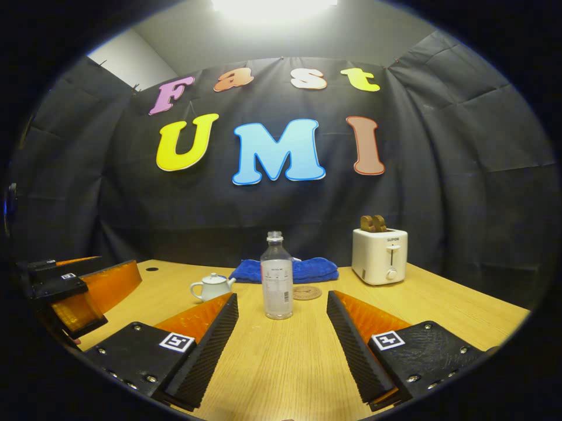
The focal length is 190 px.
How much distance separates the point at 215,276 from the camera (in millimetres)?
372

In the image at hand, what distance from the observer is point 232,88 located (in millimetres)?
715

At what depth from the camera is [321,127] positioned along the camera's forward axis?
0.68 meters

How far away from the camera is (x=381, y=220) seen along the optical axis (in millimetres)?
476

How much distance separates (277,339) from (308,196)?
529 millimetres

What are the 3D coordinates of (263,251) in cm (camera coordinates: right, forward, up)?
(-6.5, 65.3, -16.9)

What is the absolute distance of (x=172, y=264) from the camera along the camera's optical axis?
669 mm

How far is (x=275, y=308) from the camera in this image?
299mm

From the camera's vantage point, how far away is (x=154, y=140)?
0.71 m

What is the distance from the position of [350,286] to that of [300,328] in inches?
9.37

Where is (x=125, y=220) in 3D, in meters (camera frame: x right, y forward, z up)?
(-0.720, 0.629, -0.047)

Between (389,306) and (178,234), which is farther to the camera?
(178,234)

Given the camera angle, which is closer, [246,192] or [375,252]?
[375,252]

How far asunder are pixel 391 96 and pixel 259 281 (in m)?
1.12

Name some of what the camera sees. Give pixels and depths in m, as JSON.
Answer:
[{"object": "white toaster", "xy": [380, 264], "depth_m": 0.398}, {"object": "round brown coaster", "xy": [307, 292], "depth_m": 0.419}, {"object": "teapot", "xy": [212, 286], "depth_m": 0.342}, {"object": "blue cloth", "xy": [315, 271], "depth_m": 0.518}]

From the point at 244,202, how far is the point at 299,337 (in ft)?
1.76

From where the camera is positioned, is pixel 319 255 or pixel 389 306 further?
pixel 319 255

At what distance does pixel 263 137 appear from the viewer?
681 mm
